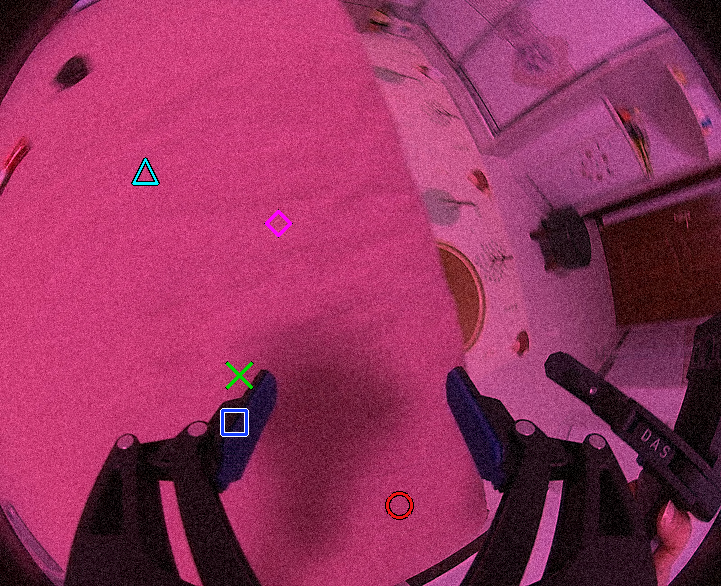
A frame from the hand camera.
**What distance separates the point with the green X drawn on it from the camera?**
22.3 centimetres

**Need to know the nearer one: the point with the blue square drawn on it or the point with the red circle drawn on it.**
The point with the blue square drawn on it

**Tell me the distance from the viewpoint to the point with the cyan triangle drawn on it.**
20.4 centimetres

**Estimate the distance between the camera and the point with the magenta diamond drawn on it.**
25.4 centimetres

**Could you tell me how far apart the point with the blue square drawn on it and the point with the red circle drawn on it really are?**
27.7 centimetres

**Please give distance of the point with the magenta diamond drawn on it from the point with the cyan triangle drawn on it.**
16.9 centimetres

